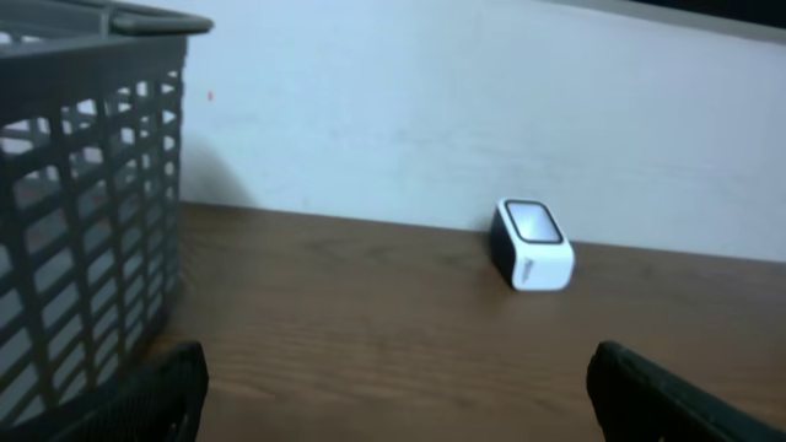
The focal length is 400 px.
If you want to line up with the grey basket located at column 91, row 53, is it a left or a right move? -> left
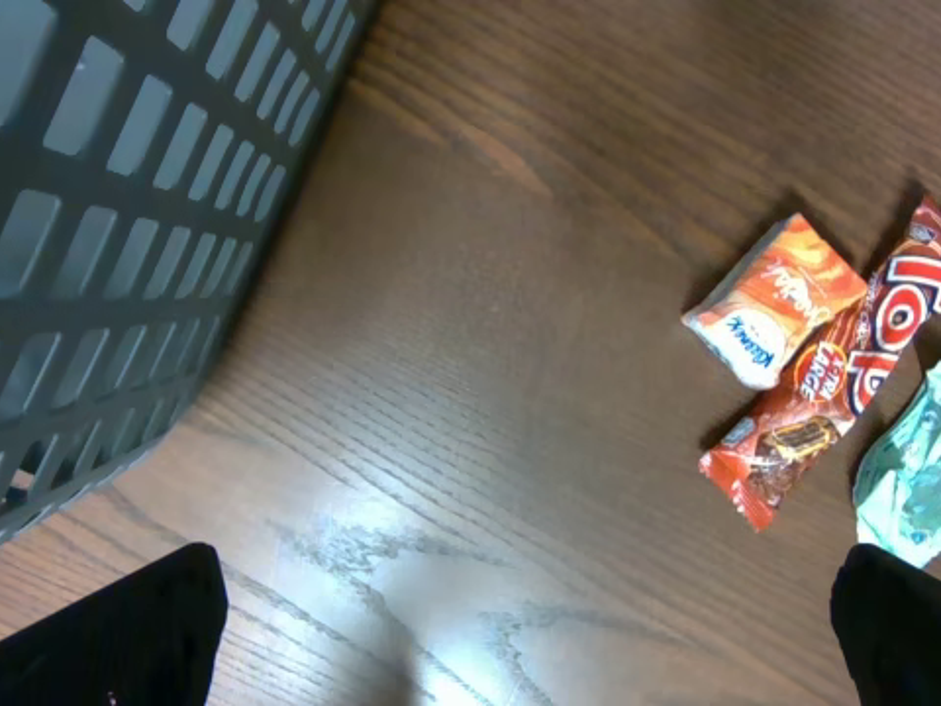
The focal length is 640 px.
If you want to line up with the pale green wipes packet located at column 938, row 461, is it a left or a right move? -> right
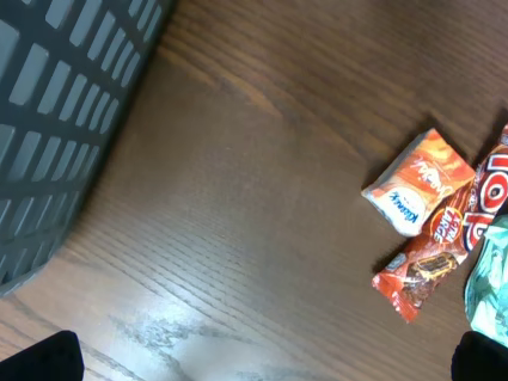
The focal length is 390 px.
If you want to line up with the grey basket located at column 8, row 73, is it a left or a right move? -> left
